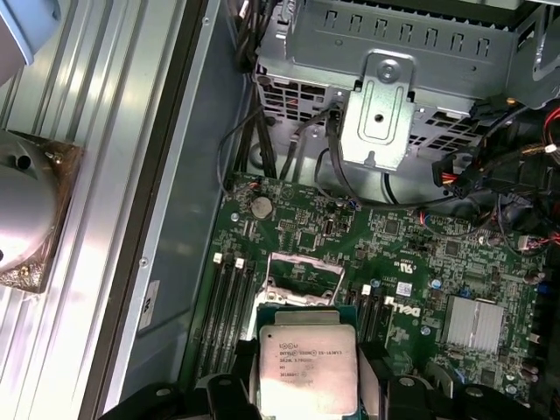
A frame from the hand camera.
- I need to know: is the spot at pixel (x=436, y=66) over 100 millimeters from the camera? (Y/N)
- Y
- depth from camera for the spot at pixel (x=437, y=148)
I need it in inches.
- 12.9 inches
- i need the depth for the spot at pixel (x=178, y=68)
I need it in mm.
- 189 millimeters
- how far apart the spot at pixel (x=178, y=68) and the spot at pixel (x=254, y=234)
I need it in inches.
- 6.9 inches
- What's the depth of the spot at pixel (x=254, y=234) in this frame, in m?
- 0.329 meters
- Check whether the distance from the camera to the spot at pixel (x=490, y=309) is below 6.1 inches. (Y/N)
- N
